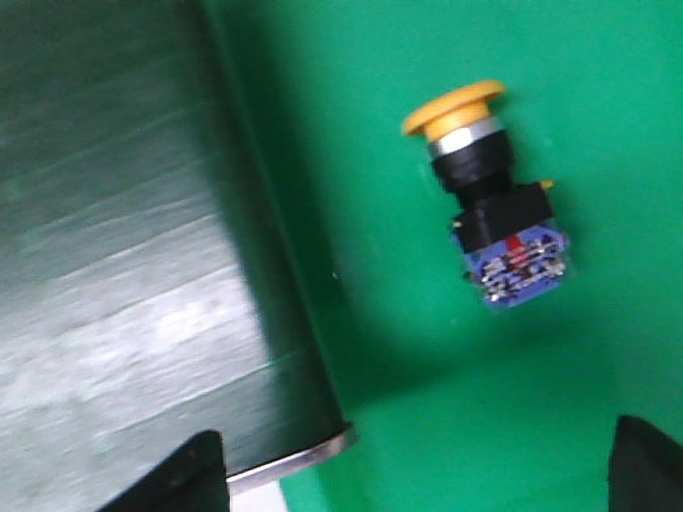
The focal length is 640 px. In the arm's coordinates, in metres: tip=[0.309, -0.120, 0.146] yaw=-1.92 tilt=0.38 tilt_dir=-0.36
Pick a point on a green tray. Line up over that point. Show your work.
Green tray: pixel (674, 116)
Spot straight below the gripper: (425, 387)
Offset right in the image ≈ 0.099 m
Offset up in the image ≈ 0.104 m
Image right, in the arm's axes = (cos(yaw), sin(yaw)) = (cos(-1.92), sin(-1.92)) = (-0.342, -0.940)
Image up, in the arm's axes = (-sin(yaw), cos(yaw)) = (0.940, -0.342)
Move = offset right * image right + offset up * image up = 0.099 * (-0.342, -0.940) + 0.104 * (0.940, -0.342) = (0.064, -0.129) m
New position = tip + move = (0.309, -0.120) + (0.064, -0.129) = (0.373, -0.249) m
Distance to move = sqrt(0.064^2 + (-0.129)^2) = 0.144 m
Already lined up (within 0.02 m)? 0.144 >= 0.02, so no
